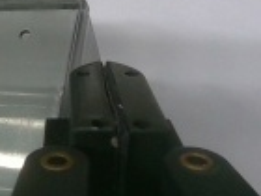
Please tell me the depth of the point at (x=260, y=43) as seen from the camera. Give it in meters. 0.162 meters
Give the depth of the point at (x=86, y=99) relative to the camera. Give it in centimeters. 9.3 centimeters
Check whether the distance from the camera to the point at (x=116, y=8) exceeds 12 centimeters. yep
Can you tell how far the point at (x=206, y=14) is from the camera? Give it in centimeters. 17.0 centimeters
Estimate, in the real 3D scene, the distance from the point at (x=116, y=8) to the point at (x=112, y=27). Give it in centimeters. 1.0 centimeters
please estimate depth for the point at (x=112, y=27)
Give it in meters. 0.171 meters
